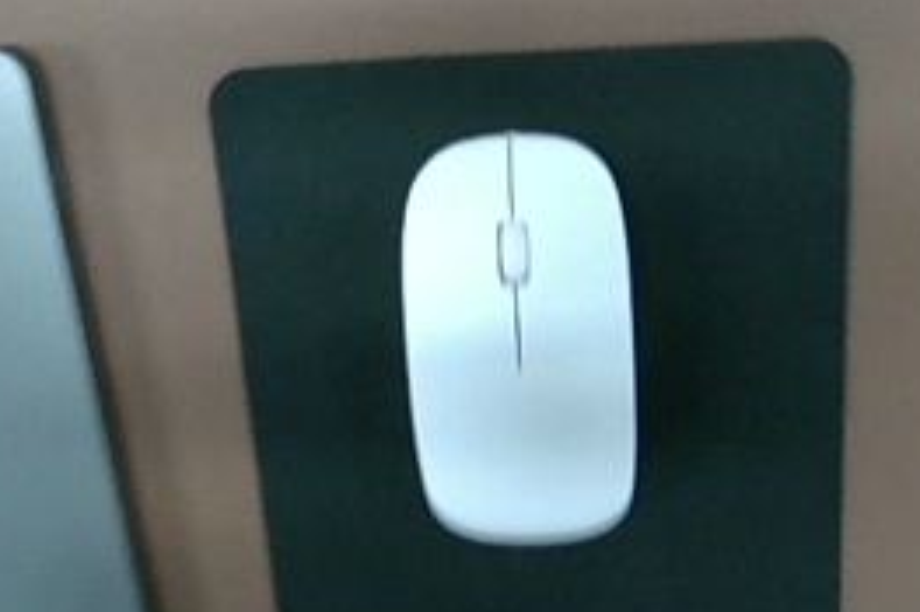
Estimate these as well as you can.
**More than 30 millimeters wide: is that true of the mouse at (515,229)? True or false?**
true

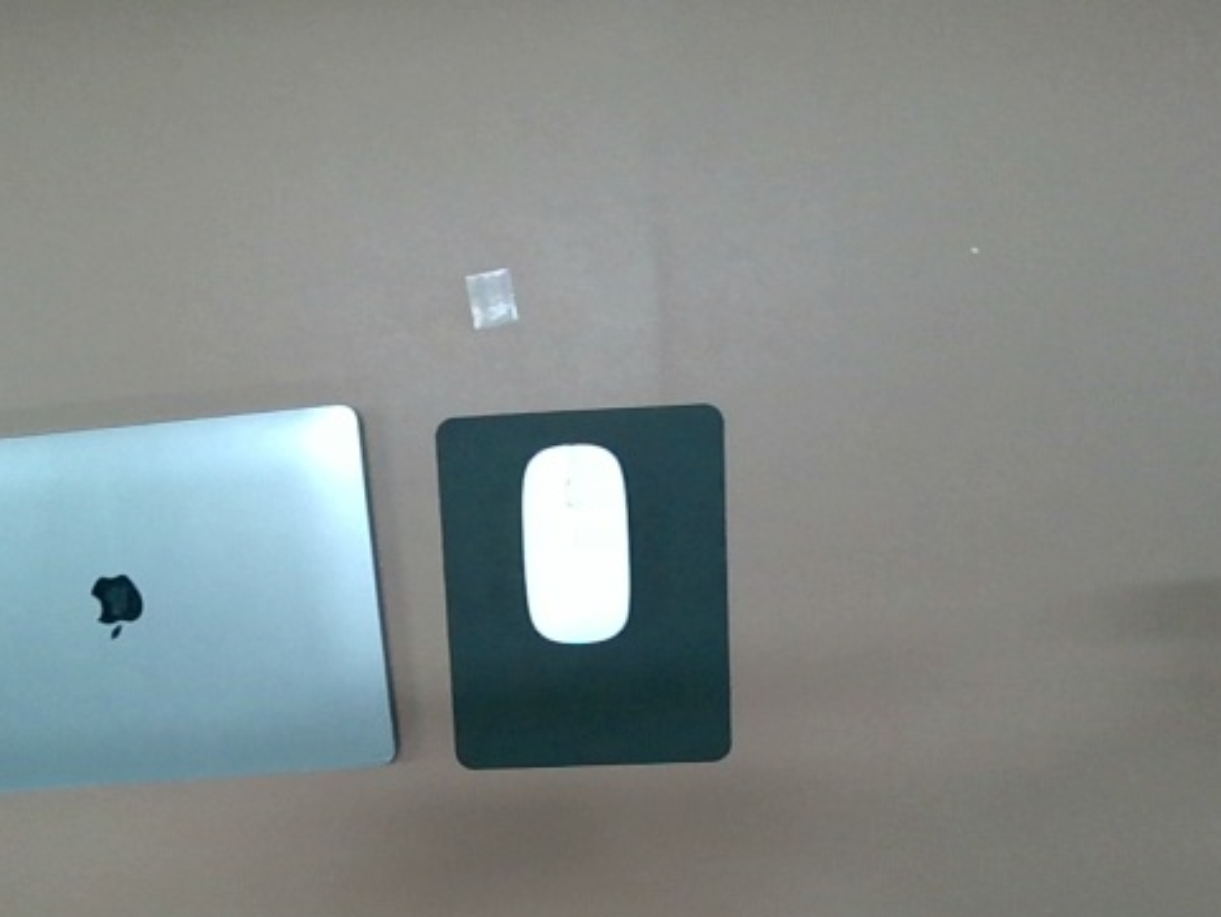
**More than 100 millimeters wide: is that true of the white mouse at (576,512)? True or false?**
false

